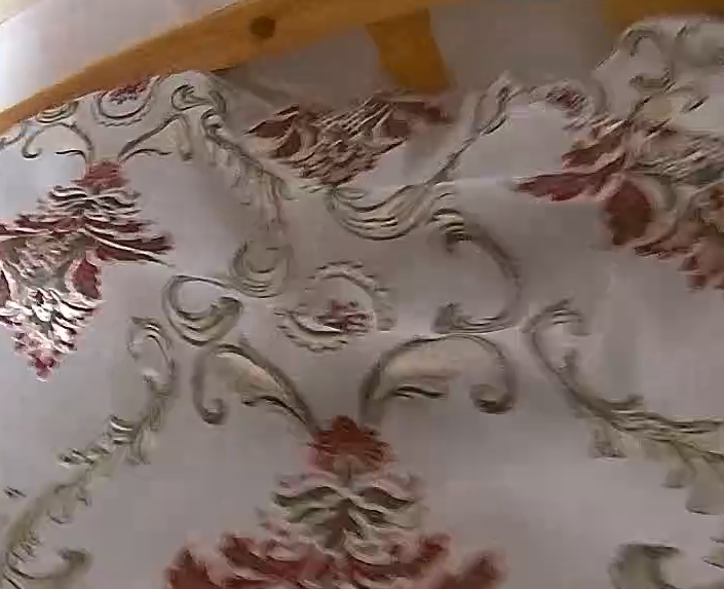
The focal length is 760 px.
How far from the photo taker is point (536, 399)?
0.323 metres

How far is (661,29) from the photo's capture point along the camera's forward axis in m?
0.481

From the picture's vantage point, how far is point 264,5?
615 mm

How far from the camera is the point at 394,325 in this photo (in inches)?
14.30

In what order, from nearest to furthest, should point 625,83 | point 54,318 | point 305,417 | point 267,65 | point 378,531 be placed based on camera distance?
1. point 378,531
2. point 305,417
3. point 54,318
4. point 625,83
5. point 267,65

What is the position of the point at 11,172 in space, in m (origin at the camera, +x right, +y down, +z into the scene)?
(-0.264, -0.106, 0.550)

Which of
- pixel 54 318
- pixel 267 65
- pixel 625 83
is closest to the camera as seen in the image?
pixel 54 318

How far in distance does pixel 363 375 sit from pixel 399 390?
18 millimetres

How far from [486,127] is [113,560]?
0.351 metres

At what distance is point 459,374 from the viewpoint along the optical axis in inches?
13.20

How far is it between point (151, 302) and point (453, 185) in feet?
0.558

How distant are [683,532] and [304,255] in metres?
0.243

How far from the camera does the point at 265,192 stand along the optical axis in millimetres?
445

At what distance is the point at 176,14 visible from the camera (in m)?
0.691

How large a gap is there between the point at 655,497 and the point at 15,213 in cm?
45.1

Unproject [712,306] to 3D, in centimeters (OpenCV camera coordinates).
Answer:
(15.3, -0.2, 31.2)

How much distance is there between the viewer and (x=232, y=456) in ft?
1.201

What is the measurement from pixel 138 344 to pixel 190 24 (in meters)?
0.361

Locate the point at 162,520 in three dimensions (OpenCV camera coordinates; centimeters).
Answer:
(-9.6, 10.9, 35.1)

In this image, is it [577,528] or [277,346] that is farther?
[277,346]

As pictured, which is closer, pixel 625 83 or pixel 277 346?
pixel 277 346

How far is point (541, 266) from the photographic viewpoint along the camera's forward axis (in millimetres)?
348

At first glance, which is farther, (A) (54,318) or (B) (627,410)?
(A) (54,318)
